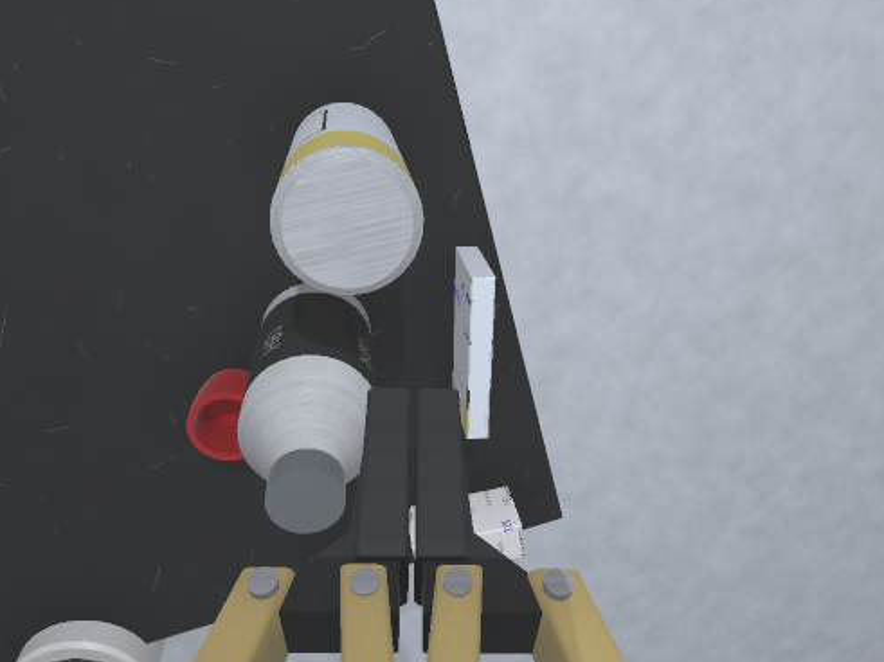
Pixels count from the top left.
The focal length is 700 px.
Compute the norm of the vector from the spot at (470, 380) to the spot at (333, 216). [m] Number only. 0.153
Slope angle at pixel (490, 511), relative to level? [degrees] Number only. 90
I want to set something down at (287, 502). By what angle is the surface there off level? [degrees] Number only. 0
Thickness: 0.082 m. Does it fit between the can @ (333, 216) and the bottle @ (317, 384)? nope
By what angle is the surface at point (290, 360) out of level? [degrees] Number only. 90
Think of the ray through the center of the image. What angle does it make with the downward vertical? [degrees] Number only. 26
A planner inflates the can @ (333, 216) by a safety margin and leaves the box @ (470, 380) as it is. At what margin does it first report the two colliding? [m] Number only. 0.051
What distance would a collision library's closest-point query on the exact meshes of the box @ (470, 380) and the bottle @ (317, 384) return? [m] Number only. 0.049
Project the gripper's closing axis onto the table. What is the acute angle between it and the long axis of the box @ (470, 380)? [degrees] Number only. 89
